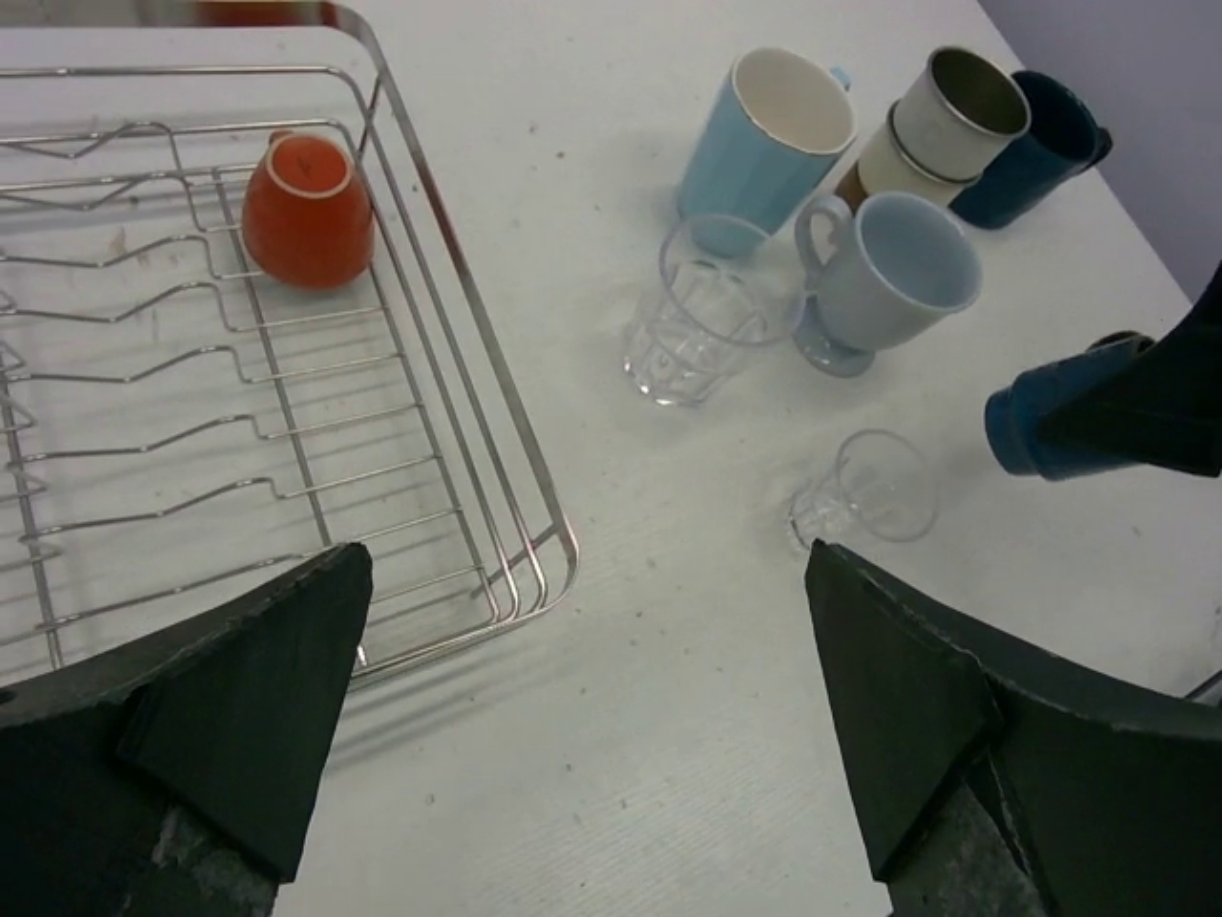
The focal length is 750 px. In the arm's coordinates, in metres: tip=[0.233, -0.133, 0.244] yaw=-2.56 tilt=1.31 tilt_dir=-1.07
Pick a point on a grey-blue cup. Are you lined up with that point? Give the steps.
Grey-blue cup: pixel (739, 151)
Spot straight below the gripper: (455, 725)
Error right in the picture ≈ 0.122 m
Error up in the picture ≈ 0.308 m
Picture right, in the arm's axes = (cos(yaw), sin(yaw)) = (cos(-2.56), sin(-2.56)) = (-0.836, -0.549)
Picture up, in the arm's axes = (-sin(yaw), cos(yaw)) = (0.549, -0.836)
Move = error right × picture right + error up × picture up = 0.122 × (-0.836, -0.549) + 0.308 × (0.549, -0.836) = (0.067, -0.324) m
New position = tip + move = (0.233, -0.133) + (0.067, -0.324) = (0.300, -0.457) m
Distance to move = √(0.067² + (-0.324)²) = 0.331 m
Lined up (within 0.02 m)? 0.331 ≥ 0.02, so no
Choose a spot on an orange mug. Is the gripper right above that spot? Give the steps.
Orange mug: pixel (308, 211)
Spot straight below the gripper: (455, 725)
Error right in the picture ≈ -0.096 m
Error up in the picture ≈ 0.212 m
Picture right, in the arm's axes = (cos(yaw), sin(yaw)) = (cos(-2.56), sin(-2.56)) = (-0.836, -0.549)
Picture up, in the arm's axes = (-sin(yaw), cos(yaw)) = (0.549, -0.836)
Move = error right × picture right + error up × picture up = -0.096 × (-0.836, -0.549) + 0.212 × (0.549, -0.836) = (0.197, -0.125) m
New position = tip + move = (0.233, -0.133) + (0.197, -0.125) = (0.430, -0.258) m
Distance to move = √(0.197² + (-0.125)²) = 0.233 m
Lined up (within 0.02 m)? 0.233 ≥ 0.02, so no
